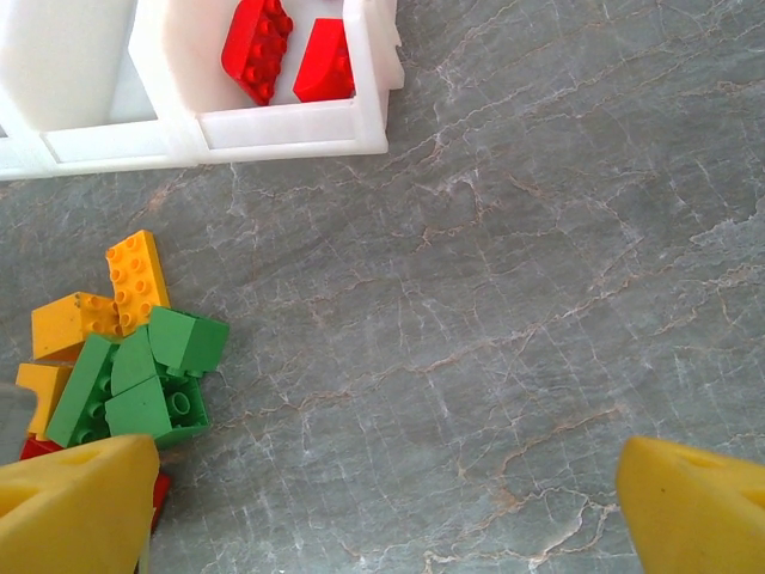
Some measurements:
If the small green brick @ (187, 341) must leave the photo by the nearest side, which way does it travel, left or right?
left
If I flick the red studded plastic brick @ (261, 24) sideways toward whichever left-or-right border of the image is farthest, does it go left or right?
right
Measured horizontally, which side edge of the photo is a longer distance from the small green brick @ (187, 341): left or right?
right
